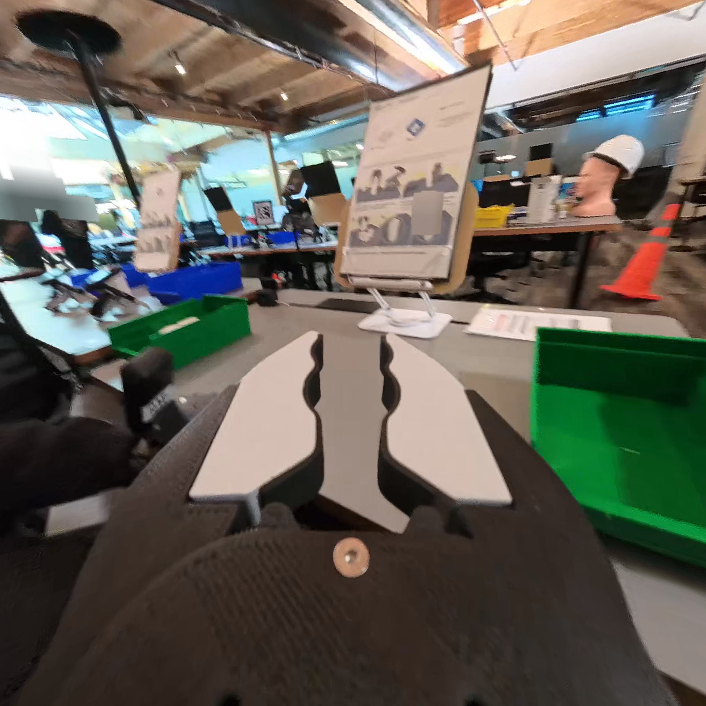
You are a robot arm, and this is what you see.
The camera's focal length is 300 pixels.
| camera range to the spot at (x=692, y=535) | 0.24 meters |
| nearest to cam (the spot at (x=652, y=166)|the spot at (x=516, y=615)) | The spot at (x=516, y=615) |
| distance camera to the spot at (x=534, y=170) | 4.64 meters |
| nearer item, the spot at (x=134, y=6) vs the spot at (x=662, y=381) | The spot at (x=662, y=381) |
| camera depth of the spot at (x=24, y=284) | 1.99 meters |
| Distance (the spot at (x=662, y=381), the spot at (x=692, y=535)) | 0.28 meters |
| line length the spot at (x=516, y=615) to the spot at (x=134, y=6) | 6.45 meters |
